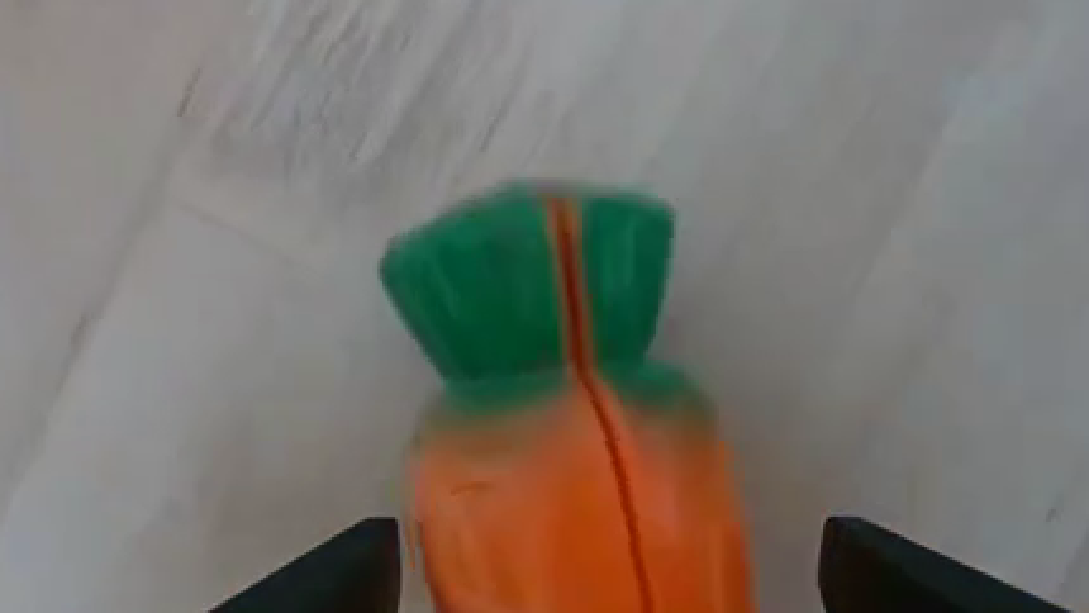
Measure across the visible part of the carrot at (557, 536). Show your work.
Real size ≈ 3.9 cm
Edge pixels: (418, 562), (737, 504)
Size in the image = √((737 − 418)² + (562 − 504)²) = 324 px
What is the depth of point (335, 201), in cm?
11.5
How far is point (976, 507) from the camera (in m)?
0.118
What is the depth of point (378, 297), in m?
0.116
